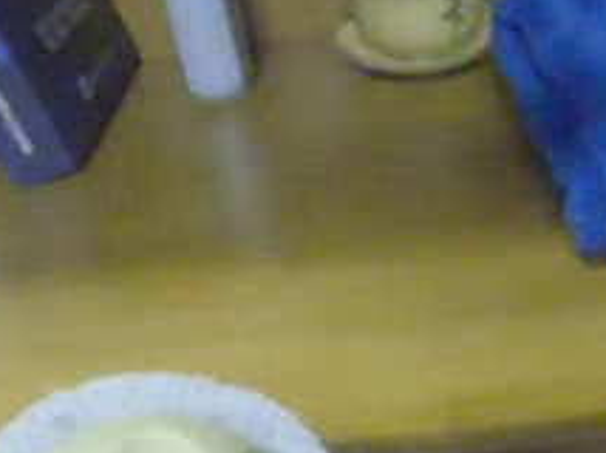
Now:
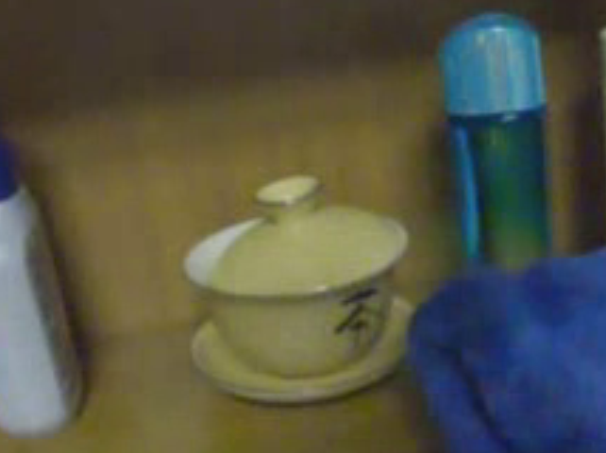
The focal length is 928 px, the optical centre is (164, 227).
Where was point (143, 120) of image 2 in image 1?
out of view
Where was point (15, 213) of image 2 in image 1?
out of view
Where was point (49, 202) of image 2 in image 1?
out of view
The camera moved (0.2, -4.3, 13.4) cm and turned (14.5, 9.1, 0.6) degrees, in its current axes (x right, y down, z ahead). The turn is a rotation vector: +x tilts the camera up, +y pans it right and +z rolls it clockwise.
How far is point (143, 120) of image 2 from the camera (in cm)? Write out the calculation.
In image 1: out of view, so can't triangulate
Depth by eye ≈ 40.4 cm
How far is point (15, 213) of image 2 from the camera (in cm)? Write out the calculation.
In image 1: out of view, so can't triangulate
Depth by eye ≈ 32.4 cm
